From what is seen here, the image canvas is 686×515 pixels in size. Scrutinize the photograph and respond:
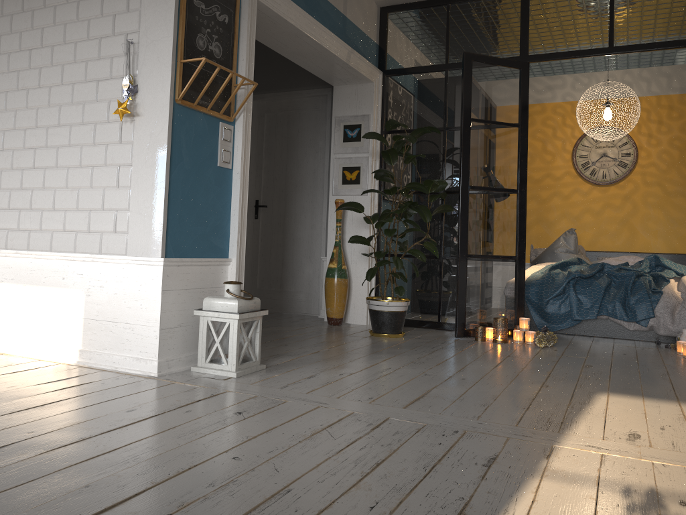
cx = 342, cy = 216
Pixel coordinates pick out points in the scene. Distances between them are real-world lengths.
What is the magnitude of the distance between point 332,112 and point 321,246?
4.43 ft

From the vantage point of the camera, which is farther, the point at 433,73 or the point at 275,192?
the point at 275,192

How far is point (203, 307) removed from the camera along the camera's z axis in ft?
10.4

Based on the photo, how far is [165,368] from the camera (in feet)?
9.93

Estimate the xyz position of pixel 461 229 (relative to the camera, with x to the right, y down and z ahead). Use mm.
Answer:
(952, 96, 4745)

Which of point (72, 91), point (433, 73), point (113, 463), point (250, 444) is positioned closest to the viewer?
point (113, 463)

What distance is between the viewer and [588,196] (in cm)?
725

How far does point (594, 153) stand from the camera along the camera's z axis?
721 cm

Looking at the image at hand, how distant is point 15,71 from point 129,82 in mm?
994

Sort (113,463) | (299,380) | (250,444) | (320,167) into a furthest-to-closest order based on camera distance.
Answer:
(320,167) > (299,380) > (250,444) > (113,463)

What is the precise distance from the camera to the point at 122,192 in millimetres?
3143

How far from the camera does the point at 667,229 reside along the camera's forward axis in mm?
6861

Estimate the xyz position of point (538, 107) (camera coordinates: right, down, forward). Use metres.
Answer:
(2.49, -1.40, 7.57)

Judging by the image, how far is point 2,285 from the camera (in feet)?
11.6

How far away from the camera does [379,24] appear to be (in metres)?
5.66

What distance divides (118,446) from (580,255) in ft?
18.2

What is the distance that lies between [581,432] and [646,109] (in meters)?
5.84

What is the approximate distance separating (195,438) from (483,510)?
101 cm

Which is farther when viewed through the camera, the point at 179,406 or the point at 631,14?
the point at 631,14

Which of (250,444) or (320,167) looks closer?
(250,444)

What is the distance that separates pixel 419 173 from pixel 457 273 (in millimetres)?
1104

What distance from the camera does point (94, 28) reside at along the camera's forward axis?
3.31 metres

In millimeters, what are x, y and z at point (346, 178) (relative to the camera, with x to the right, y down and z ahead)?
(28, -357, 5535)
